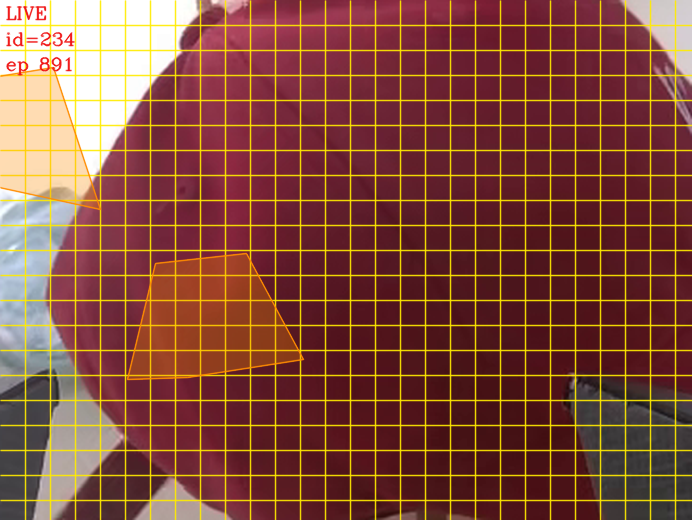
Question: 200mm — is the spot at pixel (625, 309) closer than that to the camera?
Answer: yes

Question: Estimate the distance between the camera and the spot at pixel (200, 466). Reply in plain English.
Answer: It's roughly 143mm from the lens.

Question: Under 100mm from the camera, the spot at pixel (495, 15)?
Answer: no

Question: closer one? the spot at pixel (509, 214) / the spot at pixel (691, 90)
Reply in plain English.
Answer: I'd say the spot at pixel (509, 214).

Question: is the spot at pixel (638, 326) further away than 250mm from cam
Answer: no

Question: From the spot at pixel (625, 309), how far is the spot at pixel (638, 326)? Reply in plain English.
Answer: roughly 4mm

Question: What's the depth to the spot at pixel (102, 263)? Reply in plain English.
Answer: 153mm, roughly.

